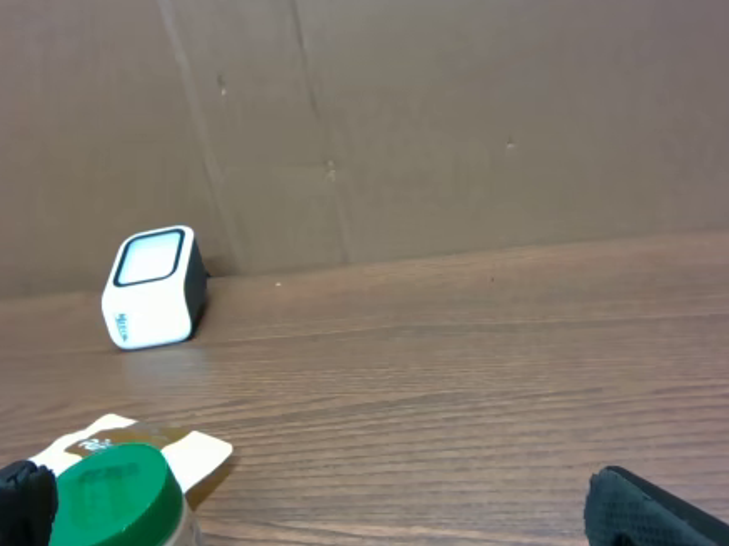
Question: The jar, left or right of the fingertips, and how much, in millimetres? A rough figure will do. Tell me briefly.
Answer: For the jar: 89 mm to the left.

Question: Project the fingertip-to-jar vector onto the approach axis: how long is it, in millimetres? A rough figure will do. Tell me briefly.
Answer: About 96 mm, forward only.

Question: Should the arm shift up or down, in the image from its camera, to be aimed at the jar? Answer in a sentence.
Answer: Shift down.

